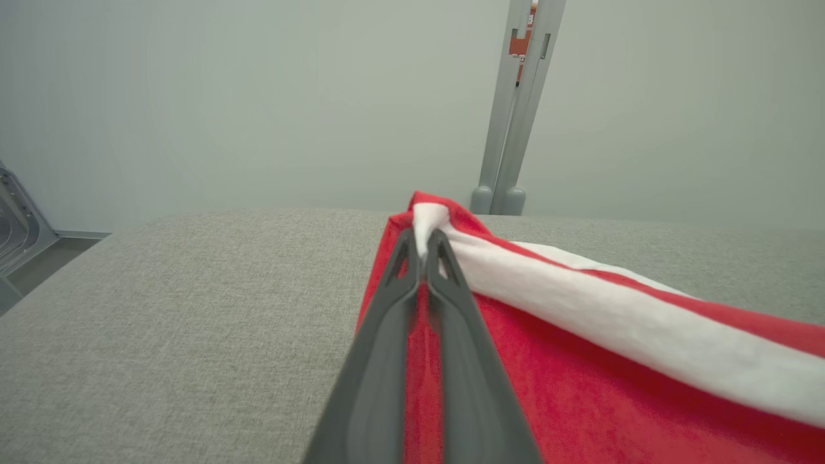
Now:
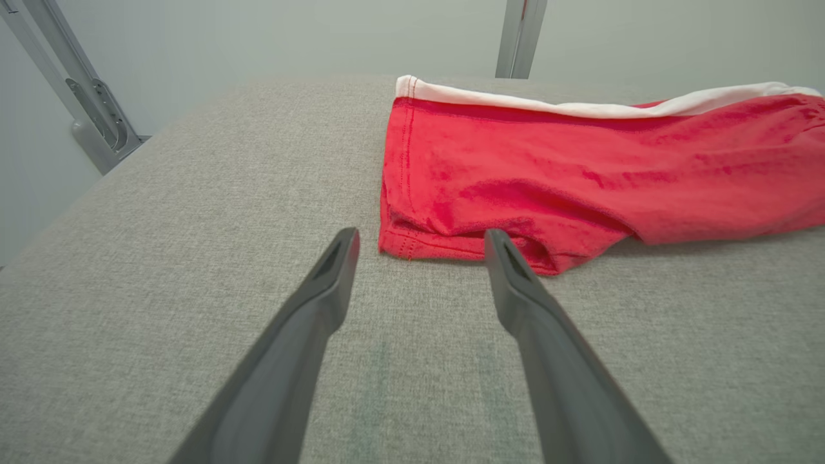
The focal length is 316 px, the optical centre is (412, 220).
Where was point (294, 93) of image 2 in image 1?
[191, 277]
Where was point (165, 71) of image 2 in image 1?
[85, 162]
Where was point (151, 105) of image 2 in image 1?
[69, 198]
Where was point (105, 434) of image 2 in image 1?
out of view
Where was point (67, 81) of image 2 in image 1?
out of view
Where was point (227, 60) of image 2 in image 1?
[159, 154]
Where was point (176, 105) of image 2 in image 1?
[99, 199]
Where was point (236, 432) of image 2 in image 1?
on the gripper
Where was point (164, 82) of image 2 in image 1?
[83, 174]
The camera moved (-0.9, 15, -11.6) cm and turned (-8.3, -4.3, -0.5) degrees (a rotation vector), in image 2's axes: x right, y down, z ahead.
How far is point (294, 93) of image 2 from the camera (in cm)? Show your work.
Match in image 1: (191, 277)
Lens distortion: small
Corrected for the turn = (191, 277) rotated by (8.3, 4.3, 0.5) degrees = (227, 227)
Shift in y = 227 - 93 = 134 px
Pixels from centre = 227 - 220 = 7 px
Depth = (focal length * move down - pixels from centre * move ahead) / shift = (316 * 15 - 7 * (-11.6)) / 134 = (4740 - (-81.2)) / 134 = 4821.2 / 134 = 36.0 cm
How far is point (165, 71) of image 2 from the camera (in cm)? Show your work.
Match in image 1: (85, 162)
Lens distortion: too large to triangulate
Depth by eye ~ 72.7 cm
